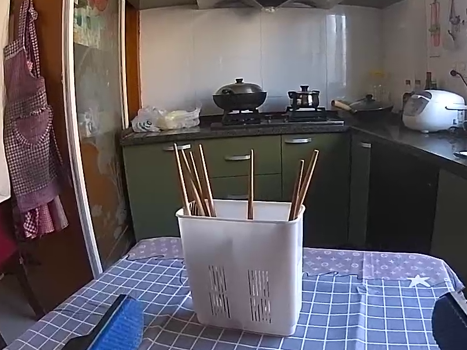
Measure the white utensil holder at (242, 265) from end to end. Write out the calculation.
Real size ≈ 16.4 cm
Edges: (236, 328), (240, 200)
Size in pixels = √((240 − 236)² + (328 − 200)²) = 128 px
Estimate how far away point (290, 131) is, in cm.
192.2
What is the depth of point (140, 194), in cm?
189.7
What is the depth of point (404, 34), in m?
2.106
